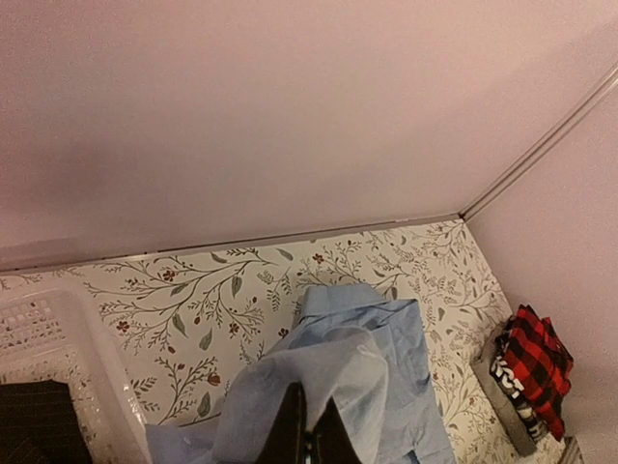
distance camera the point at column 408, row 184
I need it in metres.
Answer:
Roughly 0.563 metres
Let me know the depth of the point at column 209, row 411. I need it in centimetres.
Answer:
Roughly 33.4 centimetres
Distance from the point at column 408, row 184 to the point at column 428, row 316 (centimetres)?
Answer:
Roughly 24.7 centimetres
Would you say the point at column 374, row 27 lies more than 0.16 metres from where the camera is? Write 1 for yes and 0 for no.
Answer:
1
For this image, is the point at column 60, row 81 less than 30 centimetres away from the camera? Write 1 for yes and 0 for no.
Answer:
1
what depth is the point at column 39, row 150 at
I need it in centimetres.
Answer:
Roughly 21.4 centimetres
